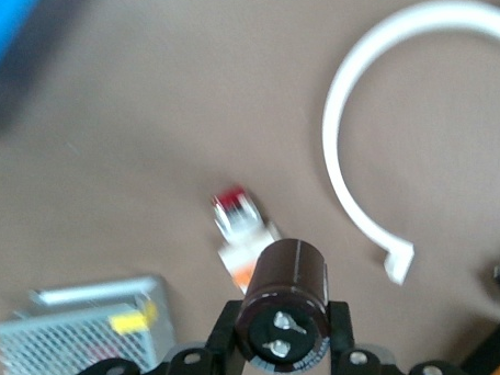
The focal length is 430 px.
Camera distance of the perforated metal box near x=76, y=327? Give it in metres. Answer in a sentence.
It's roughly 0.272 meters from the lens.
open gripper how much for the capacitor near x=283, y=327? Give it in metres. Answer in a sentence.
My estimate is 0.028 meters.
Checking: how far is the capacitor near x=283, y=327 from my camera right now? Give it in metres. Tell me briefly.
Roughly 0.135 meters from the viewpoint.
